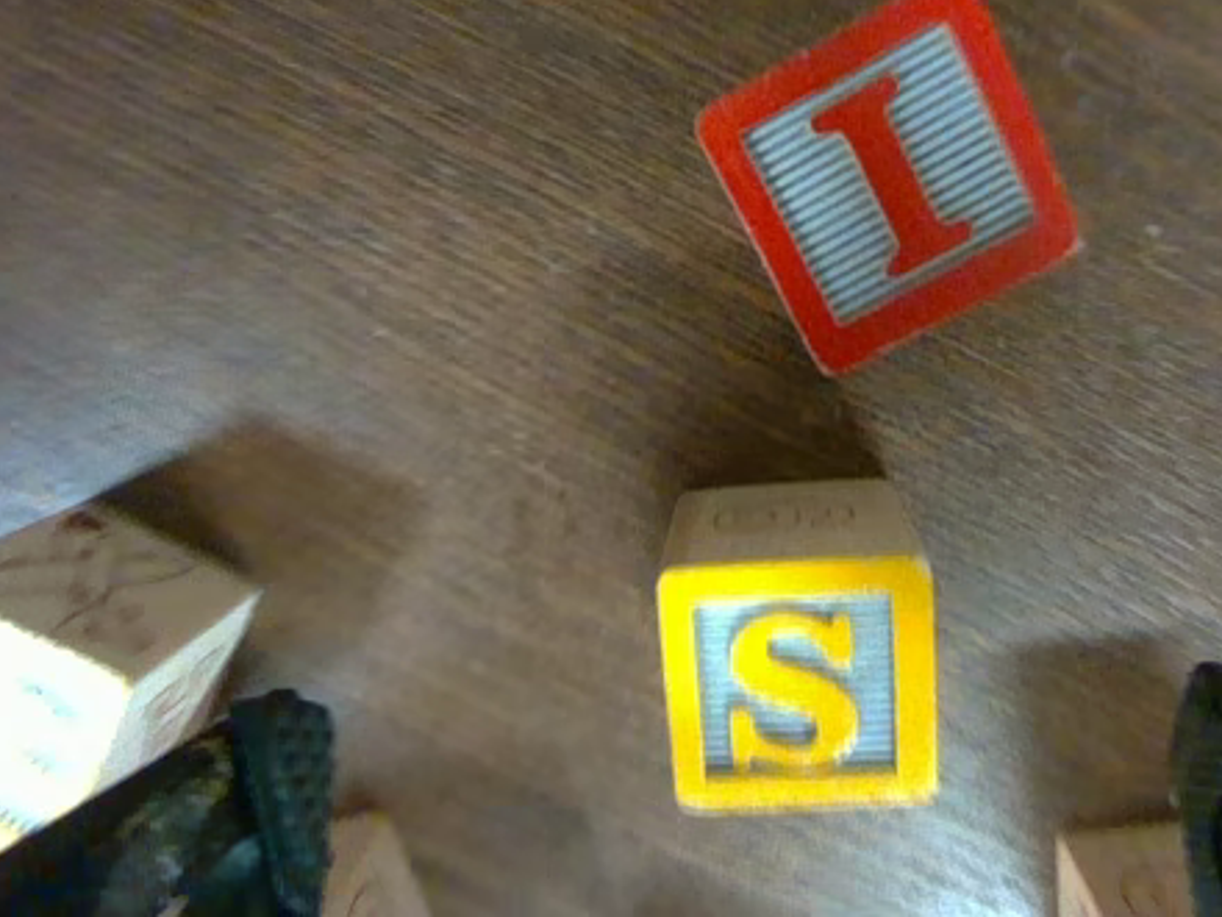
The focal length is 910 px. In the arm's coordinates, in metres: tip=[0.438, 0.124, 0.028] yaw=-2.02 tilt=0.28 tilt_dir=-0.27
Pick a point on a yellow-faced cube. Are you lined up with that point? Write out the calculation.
Yellow-faced cube: at (792, 573)
Spot straight below the gripper: (719, 698)
Error right in the picture ≈ 0.008 m
Error up in the picture ≈ 0.016 m
Picture right, in the arm's axes = (cos(yaw), sin(yaw)) = (cos(-2.02), sin(-2.02)) = (-0.434, -0.901)
Picture up, in the arm's axes = (-sin(yaw), cos(yaw)) = (0.901, -0.434)
Move = error right · picture right + error up · picture up = 0.008 · (-0.434, -0.901) + 0.016 · (0.901, -0.434) = (0.011, -0.014) m
Target = tip + move = (0.438, 0.124) + (0.011, -0.014) = (0.449, 0.110) m
Distance to move = √(0.011² + (-0.014)²) = 0.018 m
Lined up (within 0.02 m)? 0.018 < 0.02, so yes
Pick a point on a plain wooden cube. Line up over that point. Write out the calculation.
Plain wooden cube: at (45, 648)
Spot straight below the gripper: (719, 698)
Error right in the picture ≈ -0.080 m
Error up in the picture ≈ 0.003 m
Picture right, in the arm's axes = (cos(yaw), sin(yaw)) = (cos(-2.02), sin(-2.02)) = (-0.434, -0.901)
Picture up, in the arm's axes = (-sin(yaw), cos(yaw)) = (0.901, -0.434)
Move = error right · picture right + error up · picture up = -0.080 · (-0.434, -0.901) + 0.003 · (0.901, -0.434) = (0.037, 0.071) m
Target = tip + move = (0.438, 0.124) + (0.037, 0.071) = (0.475, 0.195) m
Distance to move = √(0.037² + 0.071²) = 0.080 m
Lined up to begin with (within 0.02 m)? 0.080 ≥ 0.02, so no
